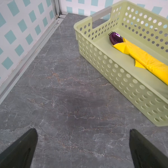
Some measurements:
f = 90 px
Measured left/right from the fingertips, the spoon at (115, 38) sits 4.3 in right.
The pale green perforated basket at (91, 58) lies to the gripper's right.
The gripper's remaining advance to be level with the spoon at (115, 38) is 10.3 in.
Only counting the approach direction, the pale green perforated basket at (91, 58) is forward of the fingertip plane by 7.5 in.
